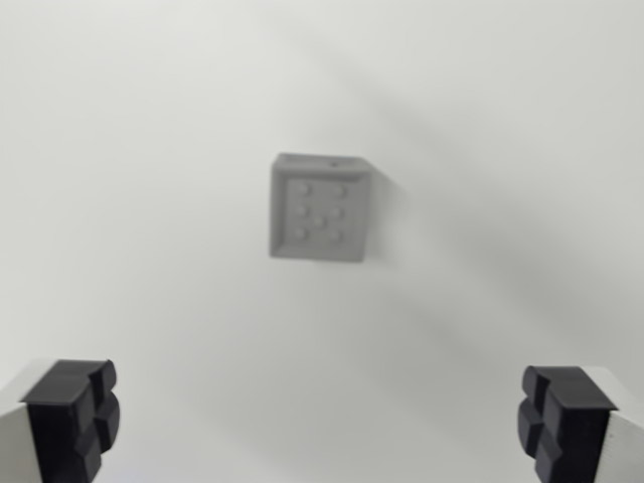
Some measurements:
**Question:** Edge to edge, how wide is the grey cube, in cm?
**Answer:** The grey cube is roughly 5 centimetres across.

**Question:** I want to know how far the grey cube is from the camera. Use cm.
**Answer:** Seen from the camera, the grey cube lies at a depth of 28 centimetres.

